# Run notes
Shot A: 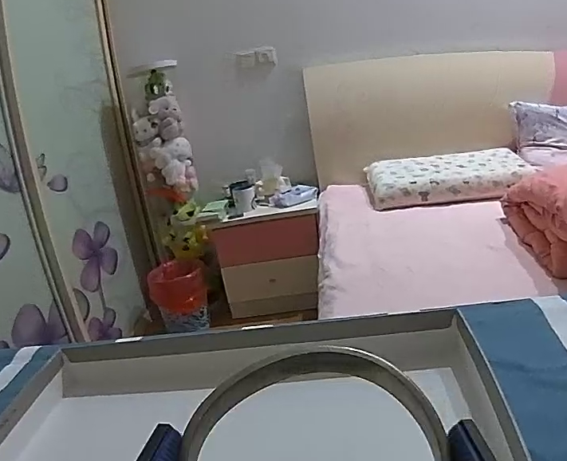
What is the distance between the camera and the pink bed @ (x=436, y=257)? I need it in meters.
From where the picture was taken, the pink bed @ (x=436, y=257) is about 1.32 metres away.
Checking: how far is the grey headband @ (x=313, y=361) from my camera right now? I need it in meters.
From the lens, the grey headband @ (x=313, y=361) is about 0.13 metres away.
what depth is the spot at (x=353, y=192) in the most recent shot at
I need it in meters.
Relative to the camera, the spot at (x=353, y=192) in the most recent shot sits at a depth of 2.09 metres.
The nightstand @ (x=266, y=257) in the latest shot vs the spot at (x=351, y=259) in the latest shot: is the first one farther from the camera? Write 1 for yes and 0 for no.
1
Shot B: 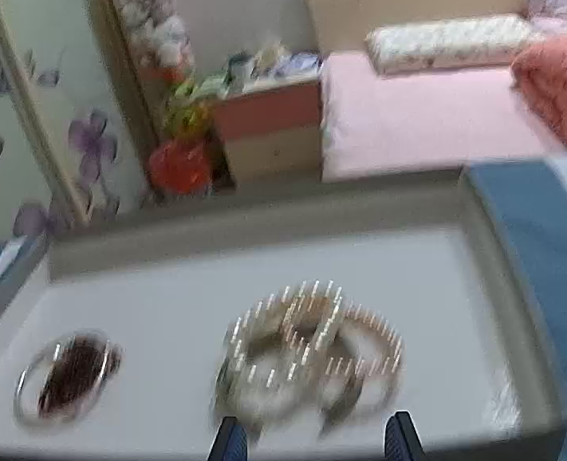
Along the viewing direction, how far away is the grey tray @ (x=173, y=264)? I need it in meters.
Looking through the camera, the grey tray @ (x=173, y=264) is about 0.34 metres away.
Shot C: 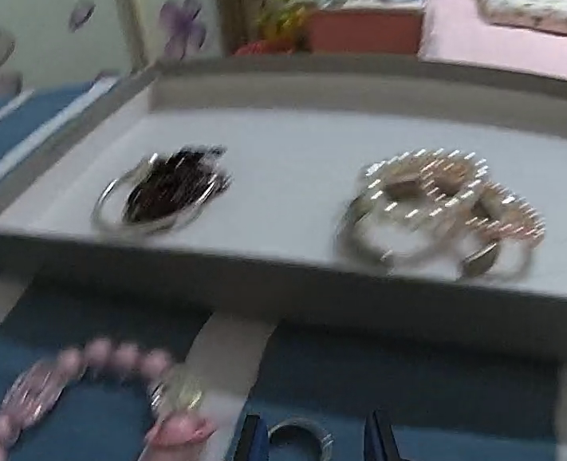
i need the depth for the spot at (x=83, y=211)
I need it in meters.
The spot at (x=83, y=211) sits 0.27 metres from the camera.
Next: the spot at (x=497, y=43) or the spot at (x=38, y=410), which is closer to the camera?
Of the spot at (x=497, y=43) and the spot at (x=38, y=410), nearest the camera position is the spot at (x=38, y=410).
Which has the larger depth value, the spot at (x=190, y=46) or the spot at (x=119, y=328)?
Comparing the spot at (x=190, y=46) with the spot at (x=119, y=328), the object at greater depth is the spot at (x=190, y=46).
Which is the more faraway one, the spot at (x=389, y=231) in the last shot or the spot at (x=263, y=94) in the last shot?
Of the spot at (x=389, y=231) in the last shot and the spot at (x=263, y=94) in the last shot, the more distant from the viewpoint is the spot at (x=263, y=94) in the last shot.
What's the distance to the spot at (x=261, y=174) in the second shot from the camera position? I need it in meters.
The range from the camera to the spot at (x=261, y=174) in the second shot is 2.11 metres.
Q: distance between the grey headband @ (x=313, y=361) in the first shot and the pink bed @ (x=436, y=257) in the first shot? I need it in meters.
The segment joining the grey headband @ (x=313, y=361) in the first shot and the pink bed @ (x=436, y=257) in the first shot has a length of 1.26 metres.
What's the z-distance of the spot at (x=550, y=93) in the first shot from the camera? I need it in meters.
Along the camera's viewing axis, the spot at (x=550, y=93) in the first shot is 1.99 metres out.
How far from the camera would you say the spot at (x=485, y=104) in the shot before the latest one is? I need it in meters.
The camera sees the spot at (x=485, y=104) in the shot before the latest one at a depth of 1.32 metres.
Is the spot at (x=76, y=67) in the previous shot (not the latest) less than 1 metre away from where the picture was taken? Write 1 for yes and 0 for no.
0
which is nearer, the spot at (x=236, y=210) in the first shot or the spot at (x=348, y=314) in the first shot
Between the spot at (x=236, y=210) in the first shot and the spot at (x=348, y=314) in the first shot, the one that comes first in depth is the spot at (x=348, y=314) in the first shot.
